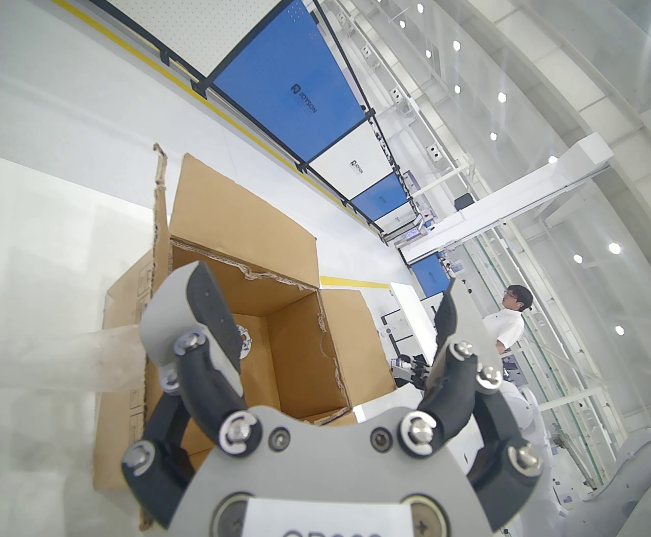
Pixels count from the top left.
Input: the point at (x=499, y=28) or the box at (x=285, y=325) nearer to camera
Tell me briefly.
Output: That would be the box at (x=285, y=325).
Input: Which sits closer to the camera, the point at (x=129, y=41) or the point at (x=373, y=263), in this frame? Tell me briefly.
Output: the point at (x=129, y=41)
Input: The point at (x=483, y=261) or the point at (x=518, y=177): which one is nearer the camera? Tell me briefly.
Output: the point at (x=518, y=177)
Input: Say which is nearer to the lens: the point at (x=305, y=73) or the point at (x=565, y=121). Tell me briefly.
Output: The point at (x=305, y=73) is nearer.
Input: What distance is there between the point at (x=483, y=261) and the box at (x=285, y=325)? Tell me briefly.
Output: Roughly 776 cm.
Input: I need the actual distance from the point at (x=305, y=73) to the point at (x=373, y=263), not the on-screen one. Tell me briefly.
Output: 291 cm
